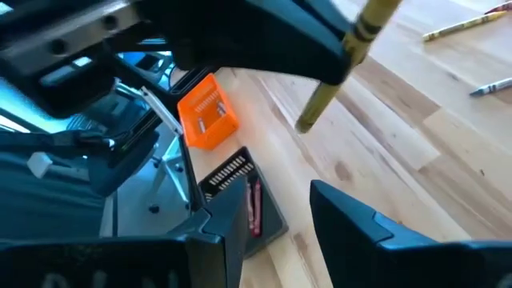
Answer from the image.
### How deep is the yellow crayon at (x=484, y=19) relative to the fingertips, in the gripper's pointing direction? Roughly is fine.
About 12 inches

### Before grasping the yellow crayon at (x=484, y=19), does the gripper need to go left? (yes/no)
No

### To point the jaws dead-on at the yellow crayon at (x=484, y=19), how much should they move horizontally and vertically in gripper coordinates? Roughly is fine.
12 inches to the right, then 4 inches up

